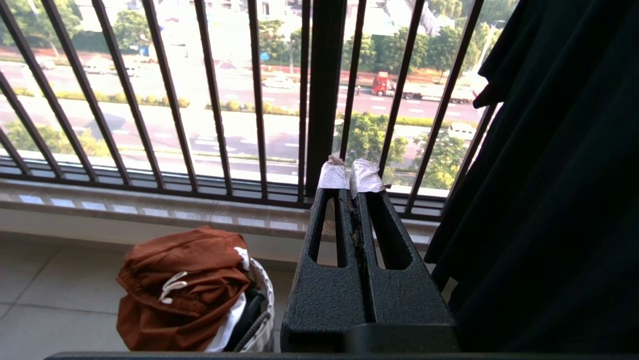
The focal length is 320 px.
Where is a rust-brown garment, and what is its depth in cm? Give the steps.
Location: (160, 326)
Edge pixels: (125, 289), (246, 288)
Apparent size = √((246 − 125)² + (289 − 288)²) = 121 px
Actual size ≈ 27.0 cm
Distance = focal length × actual size ÷ apparent size = 320 × 27.0 ÷ 121 = 71.4 cm
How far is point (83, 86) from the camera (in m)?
0.892
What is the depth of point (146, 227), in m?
1.228
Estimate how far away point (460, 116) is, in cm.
92.9
